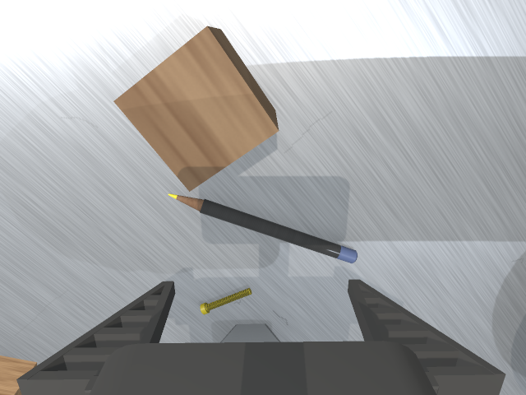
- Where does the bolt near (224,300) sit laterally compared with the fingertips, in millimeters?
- Should be 21 mm left.
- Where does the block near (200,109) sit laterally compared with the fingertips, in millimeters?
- Should be 21 mm left.
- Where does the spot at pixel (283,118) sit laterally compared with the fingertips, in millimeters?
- Should be 11 mm right.
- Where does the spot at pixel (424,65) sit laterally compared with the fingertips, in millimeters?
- Should be 71 mm right.
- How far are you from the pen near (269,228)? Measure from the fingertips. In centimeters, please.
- Something like 3.4 cm.
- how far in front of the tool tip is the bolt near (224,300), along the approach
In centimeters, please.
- 3.5 cm along the approach axis.
